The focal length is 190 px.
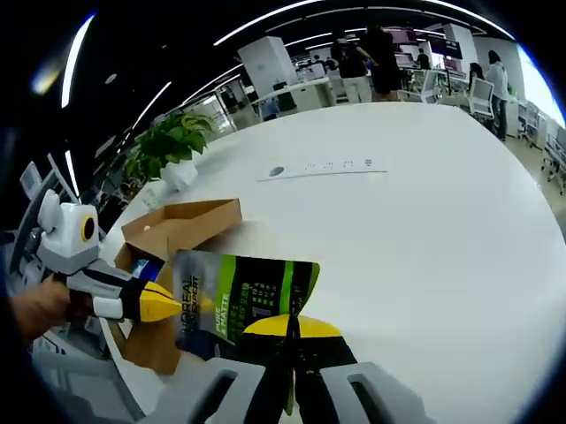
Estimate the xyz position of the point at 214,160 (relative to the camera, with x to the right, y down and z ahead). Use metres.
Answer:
(-0.338, -0.301, 0.742)

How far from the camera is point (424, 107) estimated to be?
0.49 meters

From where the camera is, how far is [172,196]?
25.73 inches

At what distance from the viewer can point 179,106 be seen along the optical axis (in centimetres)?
431.3

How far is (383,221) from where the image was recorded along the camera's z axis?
0.779 ft

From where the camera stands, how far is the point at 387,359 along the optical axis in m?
0.13

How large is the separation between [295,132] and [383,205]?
49.0 centimetres

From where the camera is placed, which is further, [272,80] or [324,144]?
[272,80]

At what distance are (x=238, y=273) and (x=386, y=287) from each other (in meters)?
0.15

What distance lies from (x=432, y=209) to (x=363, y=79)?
258.4 centimetres

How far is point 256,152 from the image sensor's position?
0.60m

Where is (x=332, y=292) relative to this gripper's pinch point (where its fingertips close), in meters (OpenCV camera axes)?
(0.035, 0.018, 0.071)

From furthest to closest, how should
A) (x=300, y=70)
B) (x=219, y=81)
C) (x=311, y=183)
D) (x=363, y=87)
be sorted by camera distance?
(x=219, y=81) > (x=300, y=70) > (x=363, y=87) > (x=311, y=183)

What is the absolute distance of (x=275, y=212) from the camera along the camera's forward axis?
0.33 metres

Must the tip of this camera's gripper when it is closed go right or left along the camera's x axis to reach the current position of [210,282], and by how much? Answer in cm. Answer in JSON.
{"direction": "left", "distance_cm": 8.2}

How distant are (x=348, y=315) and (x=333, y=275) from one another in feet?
0.18

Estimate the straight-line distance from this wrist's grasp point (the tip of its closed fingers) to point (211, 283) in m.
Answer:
0.08

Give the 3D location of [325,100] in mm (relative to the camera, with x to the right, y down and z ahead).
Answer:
(553, -2060, 2459)

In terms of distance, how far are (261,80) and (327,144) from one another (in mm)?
5046

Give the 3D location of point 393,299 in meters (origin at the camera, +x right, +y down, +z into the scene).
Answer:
(0.109, 0.076, 0.165)

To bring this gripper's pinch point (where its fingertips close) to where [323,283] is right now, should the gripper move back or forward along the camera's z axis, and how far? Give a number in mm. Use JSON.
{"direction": "forward", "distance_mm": 83}

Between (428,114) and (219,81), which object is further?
(219,81)

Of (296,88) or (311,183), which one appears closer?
(311,183)

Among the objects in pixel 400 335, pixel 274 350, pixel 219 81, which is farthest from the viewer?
pixel 219 81

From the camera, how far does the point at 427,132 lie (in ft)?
1.17

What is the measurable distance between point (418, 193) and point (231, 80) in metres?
6.21

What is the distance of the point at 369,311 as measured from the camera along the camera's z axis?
0.17m
